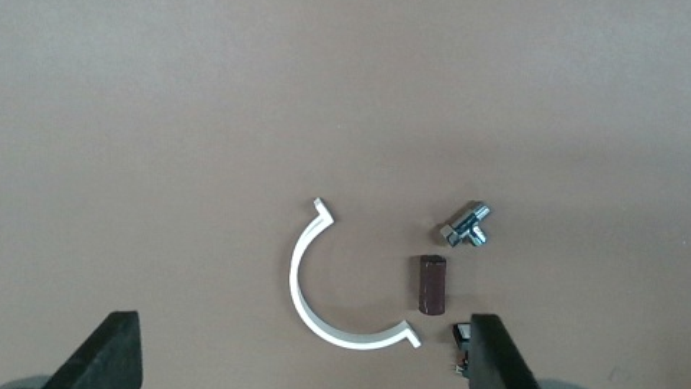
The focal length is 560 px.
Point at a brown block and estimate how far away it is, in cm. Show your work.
Location: (432, 281)
Opposite edges: (431, 255), (431, 316)
Size in pixels = 316 - 255 = 61 px
Real size: about 6.8 cm
Depth = focal length * real size / size in pixels = 560 * 6.8 / 61 = 62.4 cm
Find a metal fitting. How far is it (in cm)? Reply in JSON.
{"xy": [467, 226], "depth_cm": 61.9}
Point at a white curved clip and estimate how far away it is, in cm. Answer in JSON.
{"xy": [297, 283], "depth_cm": 61.9}
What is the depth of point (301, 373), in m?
0.64
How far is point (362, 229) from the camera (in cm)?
63.2
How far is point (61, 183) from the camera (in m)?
0.61
